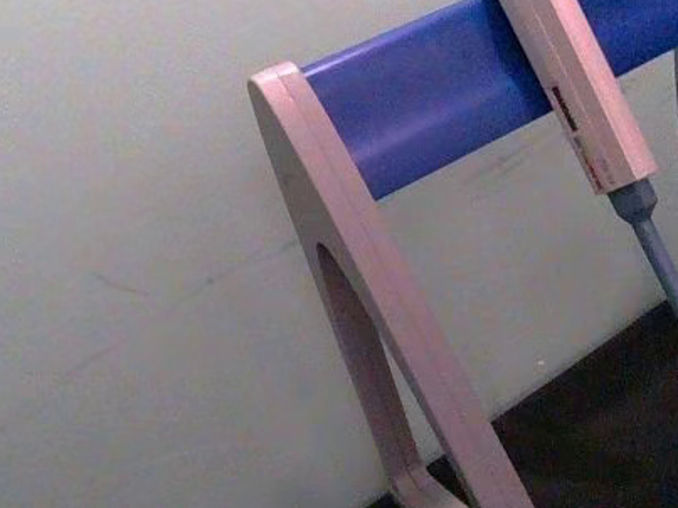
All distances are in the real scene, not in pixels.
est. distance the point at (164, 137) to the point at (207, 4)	0.074 metres
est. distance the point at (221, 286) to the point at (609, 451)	0.219 metres
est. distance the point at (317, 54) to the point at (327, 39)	0.011 metres
